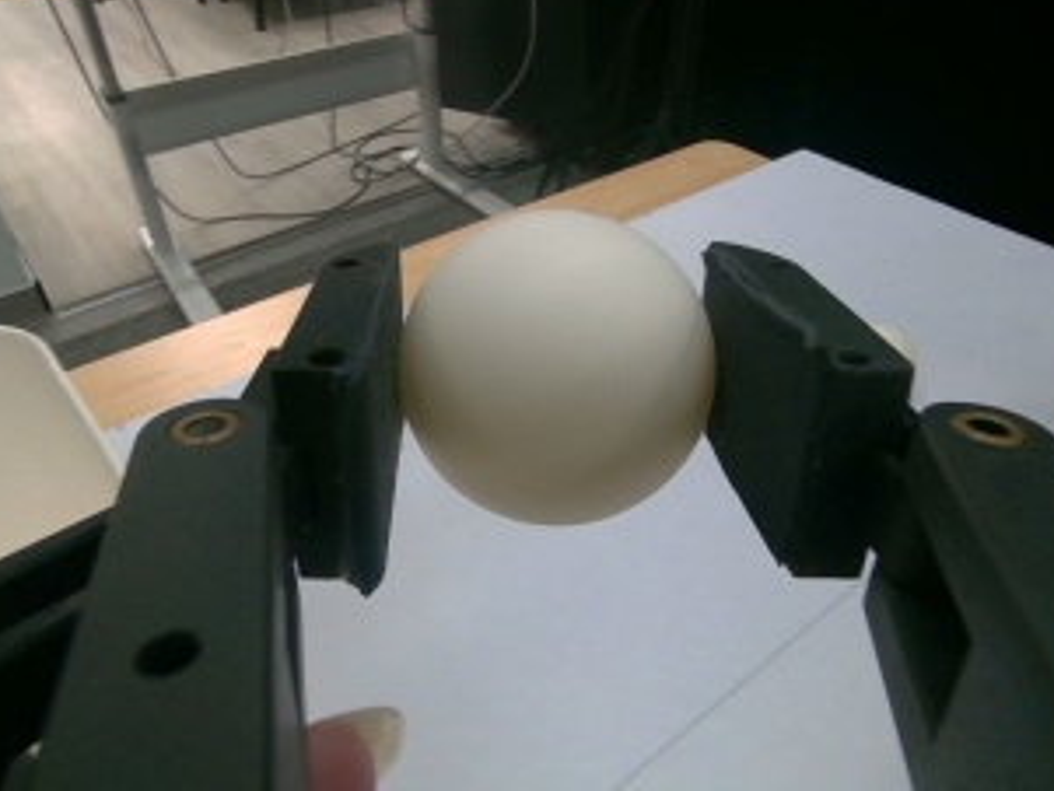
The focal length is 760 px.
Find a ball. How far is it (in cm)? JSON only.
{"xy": [558, 344], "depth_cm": 9.9}
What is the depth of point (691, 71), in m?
1.574
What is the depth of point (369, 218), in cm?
200.8
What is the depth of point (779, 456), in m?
0.090
